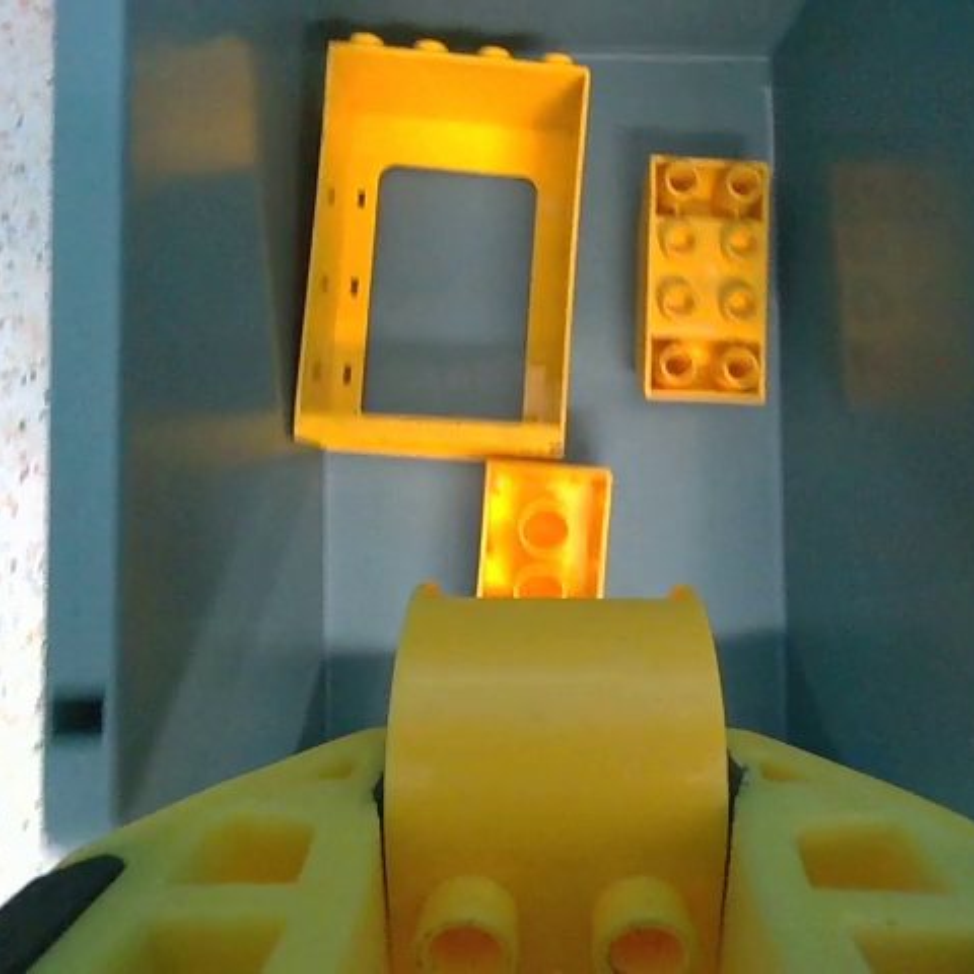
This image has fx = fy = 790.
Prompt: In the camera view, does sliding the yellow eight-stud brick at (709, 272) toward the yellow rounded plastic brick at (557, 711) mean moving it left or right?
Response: left

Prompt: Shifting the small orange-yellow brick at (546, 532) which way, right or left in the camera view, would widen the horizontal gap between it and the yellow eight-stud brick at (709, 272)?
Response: left

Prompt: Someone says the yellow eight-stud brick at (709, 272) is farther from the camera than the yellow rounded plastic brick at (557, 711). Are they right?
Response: yes

